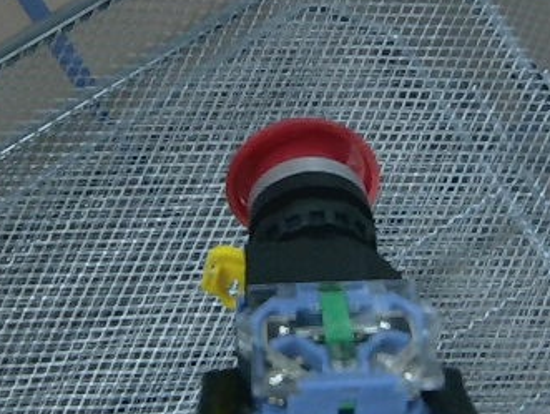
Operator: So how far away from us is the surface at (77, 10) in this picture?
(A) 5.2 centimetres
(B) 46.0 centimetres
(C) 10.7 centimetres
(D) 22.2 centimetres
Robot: D
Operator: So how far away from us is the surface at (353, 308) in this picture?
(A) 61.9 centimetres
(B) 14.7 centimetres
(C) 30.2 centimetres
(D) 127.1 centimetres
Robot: B
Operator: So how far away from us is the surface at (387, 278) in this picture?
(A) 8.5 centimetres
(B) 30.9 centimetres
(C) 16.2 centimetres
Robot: C
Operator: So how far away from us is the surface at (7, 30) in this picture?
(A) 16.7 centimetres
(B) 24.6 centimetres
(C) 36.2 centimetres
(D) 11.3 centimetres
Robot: C
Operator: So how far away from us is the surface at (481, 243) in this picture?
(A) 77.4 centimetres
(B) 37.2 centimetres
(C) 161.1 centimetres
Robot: B
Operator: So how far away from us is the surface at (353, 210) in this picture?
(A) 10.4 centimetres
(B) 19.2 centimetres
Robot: B
